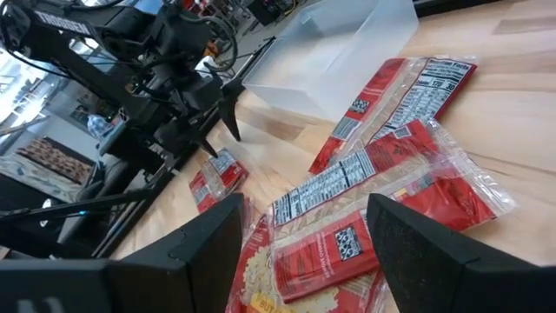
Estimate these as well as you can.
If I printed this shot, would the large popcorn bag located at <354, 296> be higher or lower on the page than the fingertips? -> lower
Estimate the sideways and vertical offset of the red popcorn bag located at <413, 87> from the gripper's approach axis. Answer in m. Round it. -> right: 0.13 m, then up: 0.02 m
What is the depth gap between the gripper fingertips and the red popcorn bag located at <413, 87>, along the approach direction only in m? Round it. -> 0.19 m
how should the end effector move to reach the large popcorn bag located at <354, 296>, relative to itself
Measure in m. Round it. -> right: 0.04 m, then down: 0.11 m, then forward: 0.06 m
